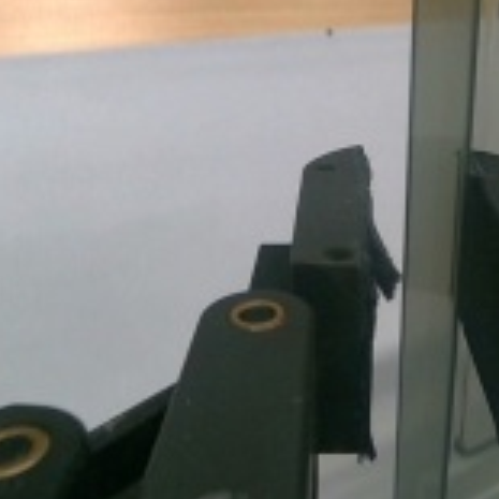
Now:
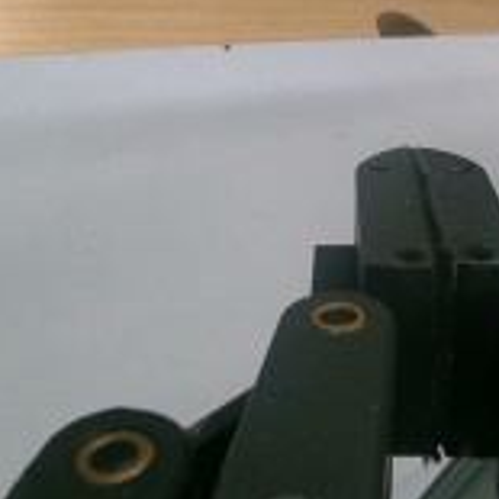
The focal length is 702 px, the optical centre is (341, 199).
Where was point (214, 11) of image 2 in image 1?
[320, 8]
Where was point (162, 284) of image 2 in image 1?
[263, 240]
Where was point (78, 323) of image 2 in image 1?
[184, 271]
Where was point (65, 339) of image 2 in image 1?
[171, 285]
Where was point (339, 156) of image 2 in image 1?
hidden
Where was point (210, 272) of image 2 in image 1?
hidden
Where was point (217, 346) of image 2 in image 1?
hidden
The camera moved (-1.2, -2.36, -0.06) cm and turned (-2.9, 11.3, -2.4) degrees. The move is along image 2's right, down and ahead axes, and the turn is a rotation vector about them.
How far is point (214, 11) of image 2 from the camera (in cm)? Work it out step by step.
Match in image 1: (320, 8)
Lens distortion: small
Corrected for the turn = (320, 8) rotated by (2.9, -11.3, 2.4) degrees = (187, -40)
Disparity in y = -40 - 11 = -51 px
Pixels from centre = -40 - 199 = -239 px
Depth = (focal length * move down - pixels from centre * move ahead) / disparity = (702 * (-2.36) - (-239) * (-0.06)) / (-51) = (-1656.72 - 14.34) / (-51) = -1671.06 / (-51) = 32.8 cm
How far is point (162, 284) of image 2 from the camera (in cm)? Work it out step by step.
Match in image 1: (263, 240)
Lens distortion: small
Corrected for the turn = (263, 240) rotated by (2.9, -11.3, 2.4) degrees = (117, 199)
Disparity in y = 199 - 284 = -85 px
Pixels from centre = 199 - 199 = 0 px
Depth = (focal length * move down - pixels from centre * move ahead) / disparity = (702 * (-2.36) - 0 * (-0.06)) / (-85) = (-1656.72 - 0) / (-85) = -1656.72 / (-85) = 19.5 cm
